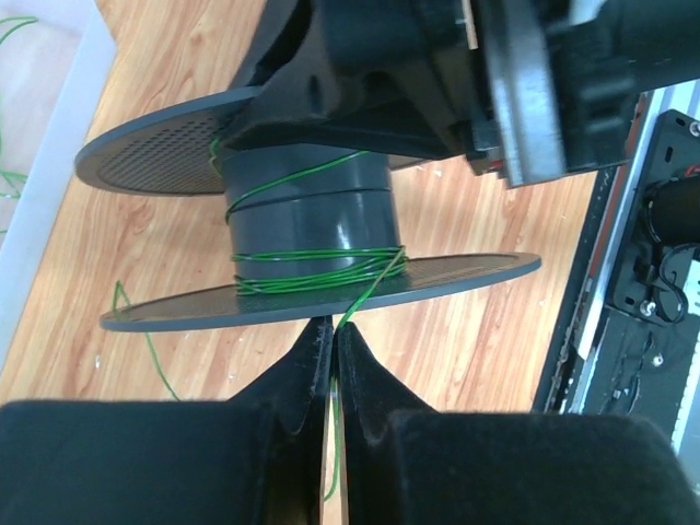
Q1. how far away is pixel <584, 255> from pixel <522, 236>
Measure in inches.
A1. 2.6

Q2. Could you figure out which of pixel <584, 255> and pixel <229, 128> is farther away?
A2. pixel <584, 255>

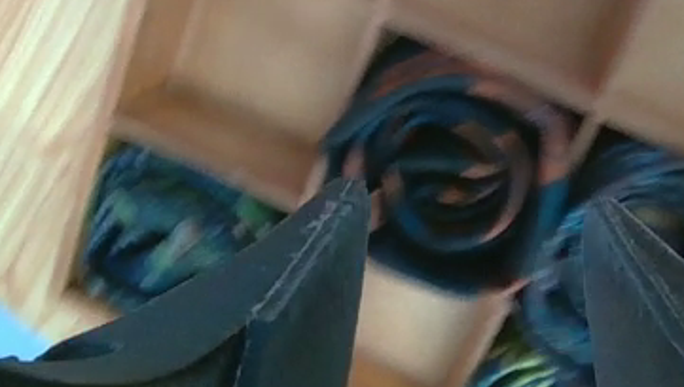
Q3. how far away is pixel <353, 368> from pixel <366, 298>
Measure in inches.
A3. 1.3

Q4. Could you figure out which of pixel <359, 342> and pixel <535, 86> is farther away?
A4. pixel <359, 342>

